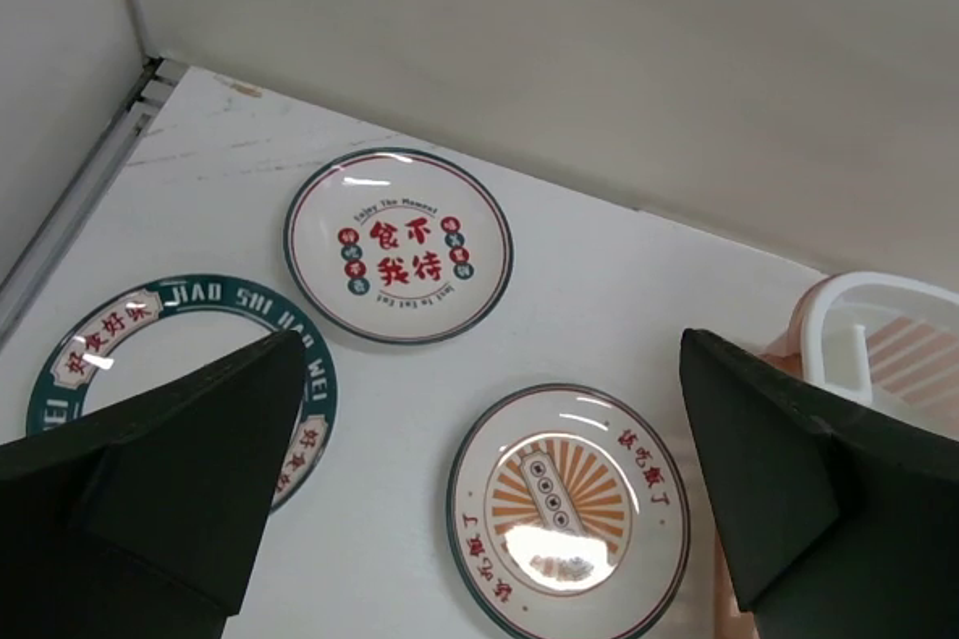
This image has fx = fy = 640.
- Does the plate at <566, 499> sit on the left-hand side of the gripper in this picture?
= no
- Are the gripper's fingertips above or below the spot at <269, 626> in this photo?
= above
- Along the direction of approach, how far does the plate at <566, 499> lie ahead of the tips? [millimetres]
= 97
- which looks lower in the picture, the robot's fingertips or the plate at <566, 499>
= the plate at <566, 499>
